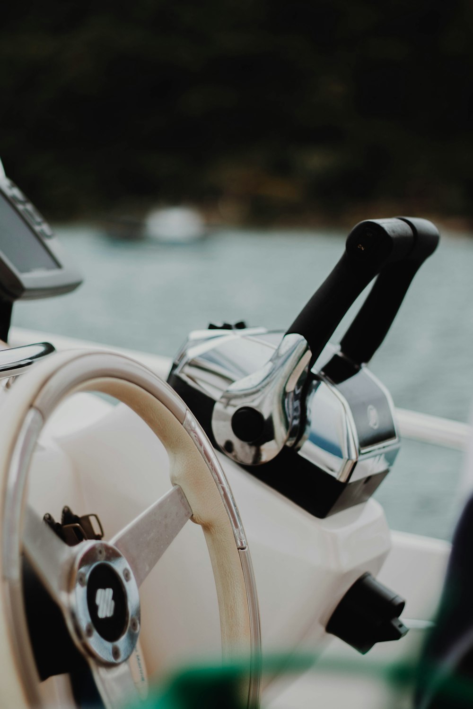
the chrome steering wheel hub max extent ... 72 mm
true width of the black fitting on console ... 53 mm
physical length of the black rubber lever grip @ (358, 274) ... 133 mm
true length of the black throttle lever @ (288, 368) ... 240 mm
